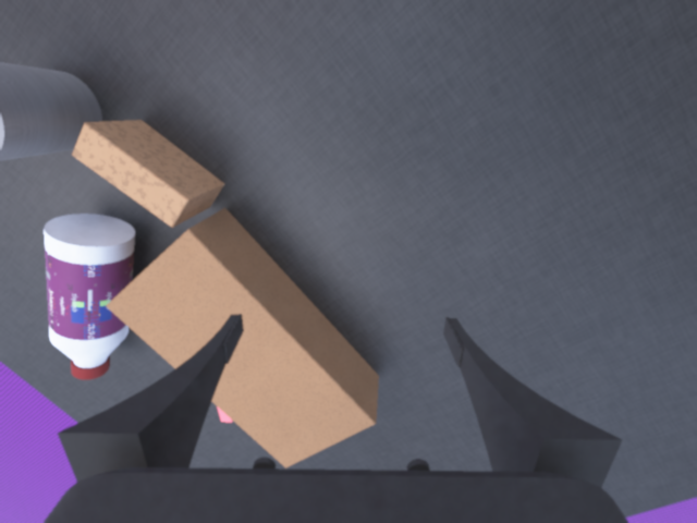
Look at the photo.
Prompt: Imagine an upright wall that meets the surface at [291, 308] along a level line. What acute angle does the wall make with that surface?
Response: 0°

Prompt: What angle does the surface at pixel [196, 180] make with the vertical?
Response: 0°

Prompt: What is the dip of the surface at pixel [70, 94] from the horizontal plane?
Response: 88°

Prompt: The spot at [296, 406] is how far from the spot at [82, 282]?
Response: 19.1 cm

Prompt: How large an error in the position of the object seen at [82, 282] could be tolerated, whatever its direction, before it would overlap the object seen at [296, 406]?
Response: 0.5 cm

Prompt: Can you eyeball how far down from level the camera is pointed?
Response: 66°

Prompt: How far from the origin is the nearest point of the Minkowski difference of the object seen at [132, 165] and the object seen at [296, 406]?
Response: 0.8 cm

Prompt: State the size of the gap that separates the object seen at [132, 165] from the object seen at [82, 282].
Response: 5.3 cm

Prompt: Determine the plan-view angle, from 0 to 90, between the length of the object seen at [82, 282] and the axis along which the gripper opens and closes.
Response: 73°

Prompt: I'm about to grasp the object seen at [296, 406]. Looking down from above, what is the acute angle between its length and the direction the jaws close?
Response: 50°

